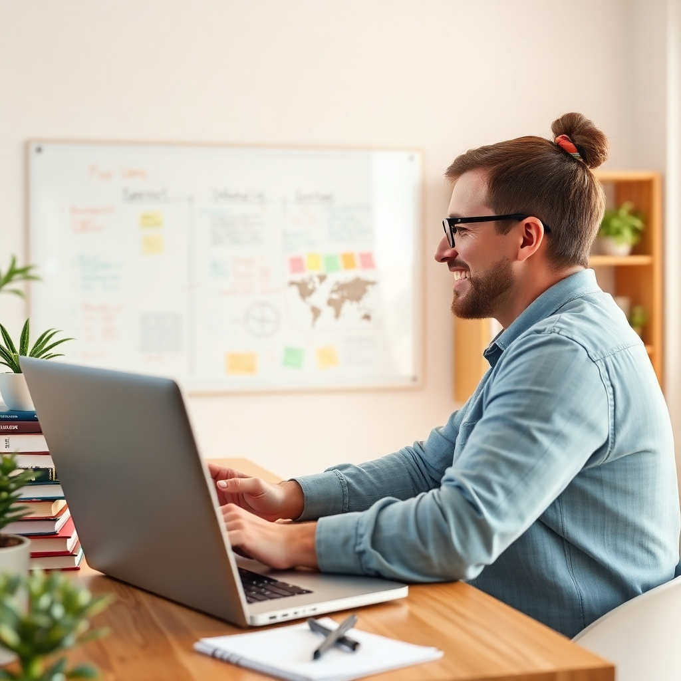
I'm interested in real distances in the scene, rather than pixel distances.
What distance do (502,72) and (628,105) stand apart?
0.61 m

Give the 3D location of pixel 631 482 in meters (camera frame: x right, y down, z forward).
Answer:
(0.42, 0.21, 1.27)

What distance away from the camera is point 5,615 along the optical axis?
0.58m

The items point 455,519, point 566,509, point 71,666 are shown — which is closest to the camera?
point 71,666

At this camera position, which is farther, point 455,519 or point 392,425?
point 392,425

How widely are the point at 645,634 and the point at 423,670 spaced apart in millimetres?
472

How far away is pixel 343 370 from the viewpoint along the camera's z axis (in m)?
3.65

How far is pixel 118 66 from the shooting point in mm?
3418

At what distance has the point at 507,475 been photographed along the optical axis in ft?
3.48

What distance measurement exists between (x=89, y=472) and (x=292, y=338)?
2.51 metres

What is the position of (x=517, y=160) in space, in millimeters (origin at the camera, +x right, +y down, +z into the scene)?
(307, -311, 1517)

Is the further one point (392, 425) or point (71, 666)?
point (392, 425)

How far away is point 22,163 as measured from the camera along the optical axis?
11.1 ft

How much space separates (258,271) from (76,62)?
1.06m

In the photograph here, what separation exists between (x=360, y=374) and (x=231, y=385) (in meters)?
0.54

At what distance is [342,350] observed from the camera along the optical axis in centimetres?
364

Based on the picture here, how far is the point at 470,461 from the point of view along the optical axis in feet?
3.55

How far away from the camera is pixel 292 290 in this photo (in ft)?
11.8

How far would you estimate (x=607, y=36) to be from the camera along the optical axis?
384 cm

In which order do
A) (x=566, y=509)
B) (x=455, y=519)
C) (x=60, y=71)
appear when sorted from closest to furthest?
(x=455, y=519), (x=566, y=509), (x=60, y=71)

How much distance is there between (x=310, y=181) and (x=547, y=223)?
7.15 ft

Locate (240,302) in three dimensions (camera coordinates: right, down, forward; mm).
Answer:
(-405, -155, 3551)

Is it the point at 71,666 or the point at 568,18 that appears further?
the point at 568,18
